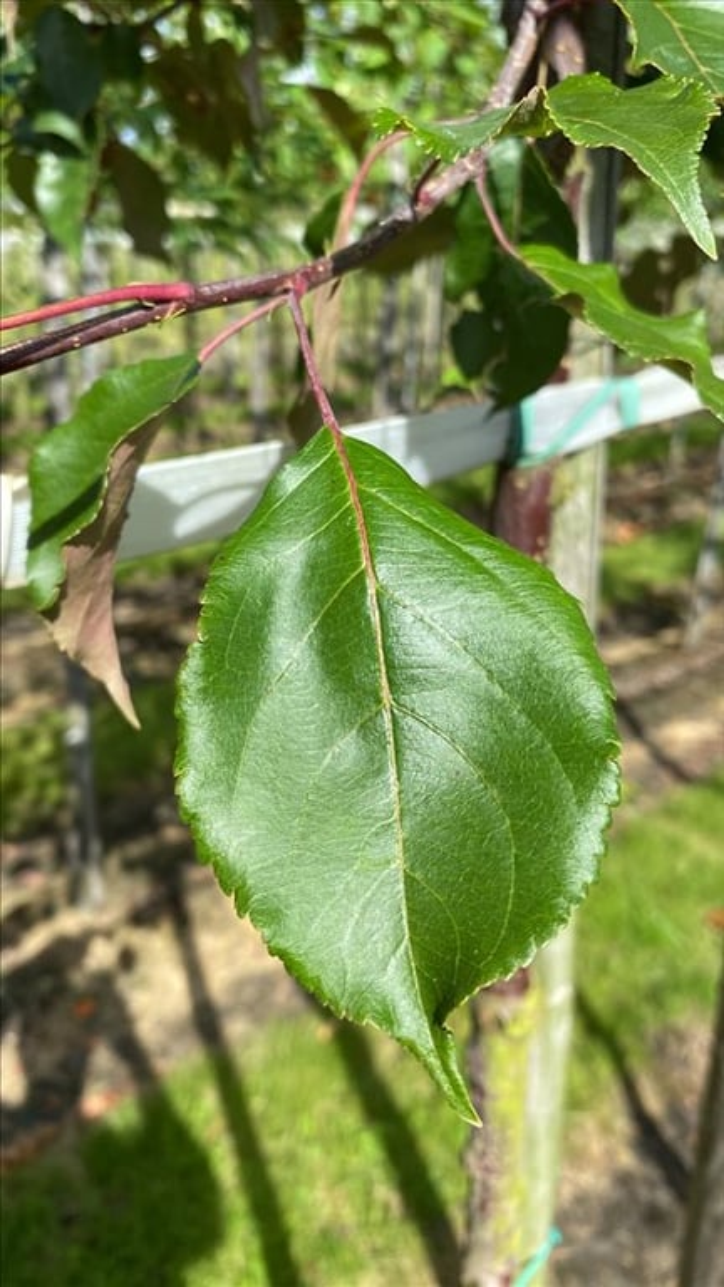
What's the camera depth reading for the red stem at pixel <238, 327> in centimeters? Answer: 24.2
Estimate how far from the lens the spot at pixel <69, 148> is. In centimeters, please. Answer: 33.4
What is the distance between the camera and the spot at pixel <540, 842> in centimeters? Answer: 21.2
